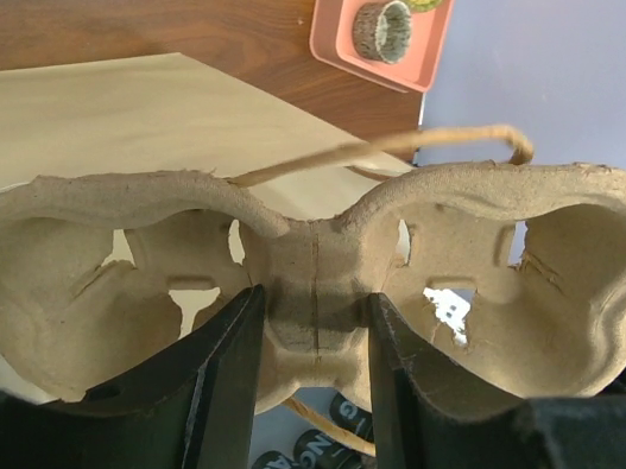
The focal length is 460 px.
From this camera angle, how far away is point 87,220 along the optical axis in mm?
139

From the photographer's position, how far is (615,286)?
0.140 metres

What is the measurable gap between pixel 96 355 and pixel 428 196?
128 mm

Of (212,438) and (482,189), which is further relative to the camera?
(482,189)

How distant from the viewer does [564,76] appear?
63.1 centimetres

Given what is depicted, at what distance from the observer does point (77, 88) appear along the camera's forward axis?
337 millimetres

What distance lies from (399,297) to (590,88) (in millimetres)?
603

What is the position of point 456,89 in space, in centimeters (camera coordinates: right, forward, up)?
(24.0, 75.1, 24.2)

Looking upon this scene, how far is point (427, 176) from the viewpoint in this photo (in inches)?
4.85

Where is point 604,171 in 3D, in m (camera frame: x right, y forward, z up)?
(0.078, 0.118, 0.017)

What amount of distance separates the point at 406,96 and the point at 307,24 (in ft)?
0.791

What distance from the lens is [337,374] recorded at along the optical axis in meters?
0.159

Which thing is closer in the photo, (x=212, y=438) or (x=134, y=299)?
(x=212, y=438)

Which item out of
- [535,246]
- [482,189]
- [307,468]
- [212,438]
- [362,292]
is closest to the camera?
[212,438]

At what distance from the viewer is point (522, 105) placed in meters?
0.684

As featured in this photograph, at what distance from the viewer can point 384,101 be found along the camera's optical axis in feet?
2.178

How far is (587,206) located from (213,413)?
0.127 meters
